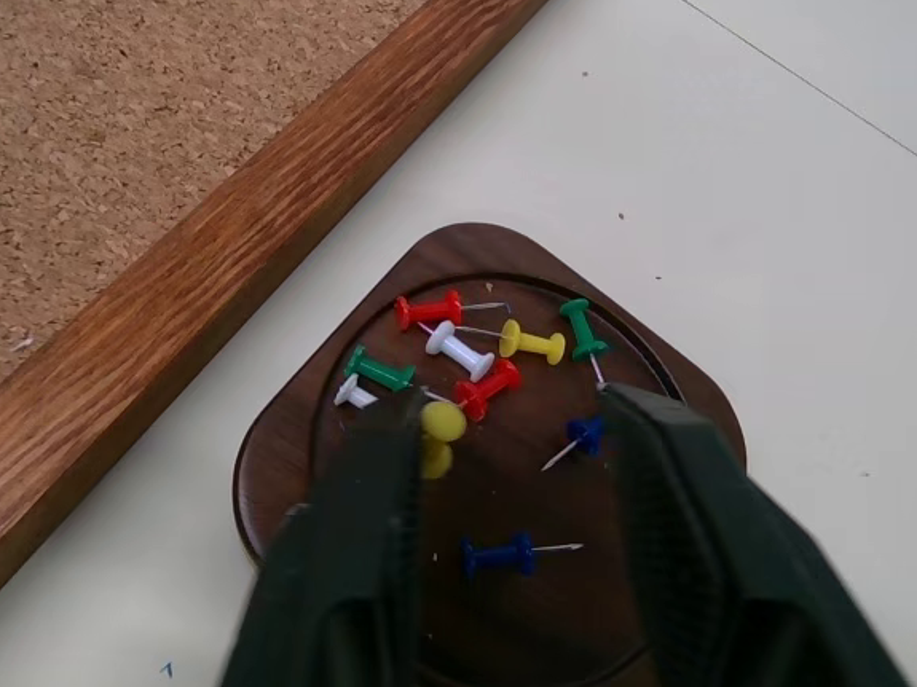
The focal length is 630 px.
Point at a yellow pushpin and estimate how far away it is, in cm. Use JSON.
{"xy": [512, 340], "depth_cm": 13.9}
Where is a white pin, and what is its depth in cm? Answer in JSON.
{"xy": [477, 364], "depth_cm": 13.3}
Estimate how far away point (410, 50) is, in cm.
15.1
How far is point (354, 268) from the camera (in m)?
0.144
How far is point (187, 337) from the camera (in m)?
0.110
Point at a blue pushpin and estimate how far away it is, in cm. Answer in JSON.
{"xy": [582, 429], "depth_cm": 13.6}
